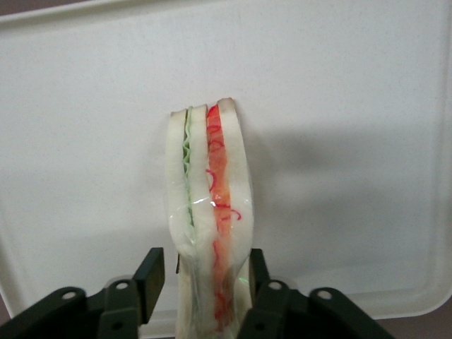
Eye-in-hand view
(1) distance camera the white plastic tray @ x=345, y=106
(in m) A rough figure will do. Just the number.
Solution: 0.19
